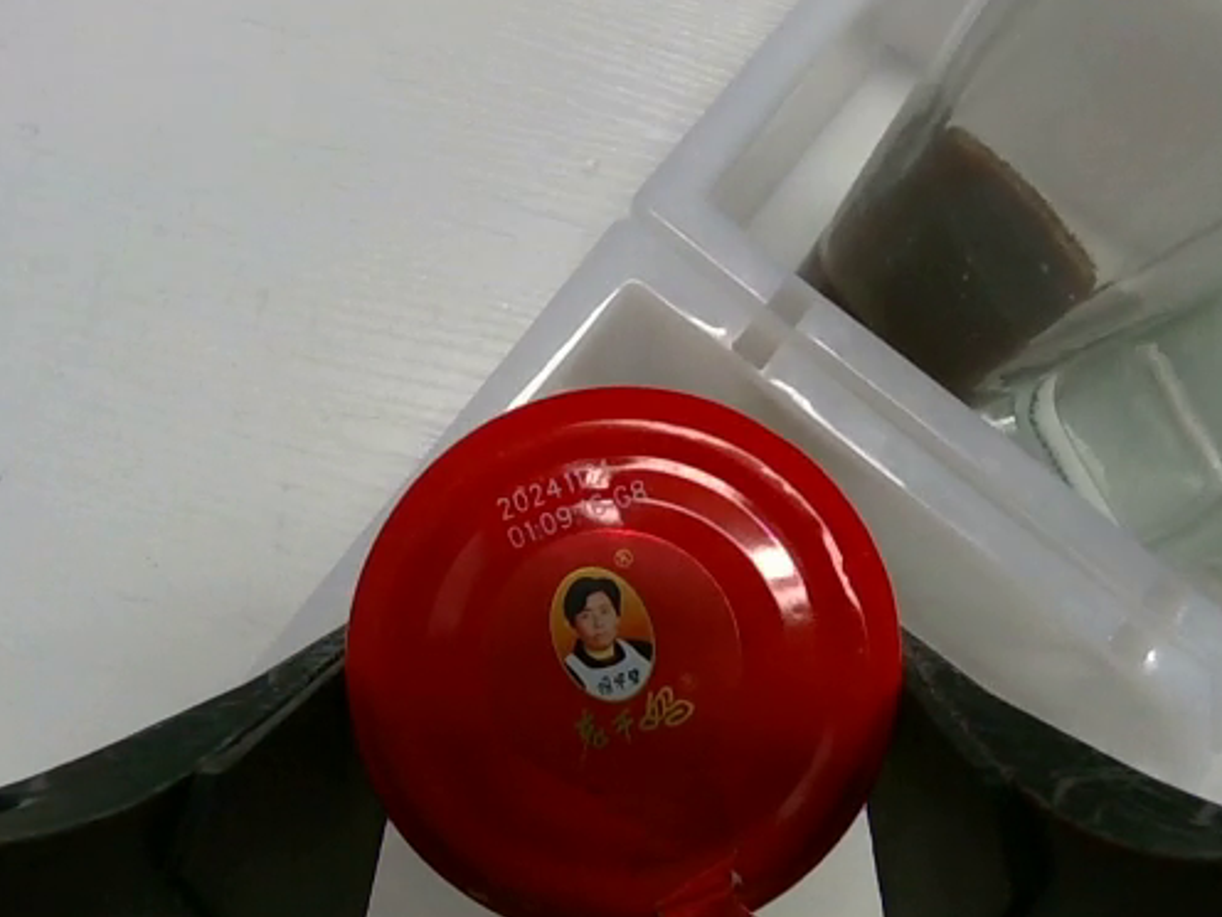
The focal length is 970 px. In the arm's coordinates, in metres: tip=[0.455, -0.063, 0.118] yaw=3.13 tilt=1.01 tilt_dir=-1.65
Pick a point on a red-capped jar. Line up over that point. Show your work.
Red-capped jar: at (627, 654)
Going straight down, the gripper lands at: (631, 636)
Offset right in the image ≈ -0.003 m
Offset up in the image ≈ -0.003 m
Image right, in the arm's axes = (cos(yaw), sin(yaw)) = (cos(3.13), sin(3.13)) = (-1.000, 0.012)
Image up, in the arm's axes = (-sin(yaw), cos(yaw)) = (-0.012, -1.000)
Move = offset right × image right + offset up × image up = -0.003 × (-1.000, 0.012) + (-0.003) × (-0.012, -1.000) = (0.003, 0.003) m
New position = tip + move = (0.455, -0.063) + (0.003, 0.003) = (0.458, -0.060) m
Distance to move = √(0.003² + 0.003²) = 0.004 m
Lined up already (within 0.02 m)? 0.004 < 0.02, so yes
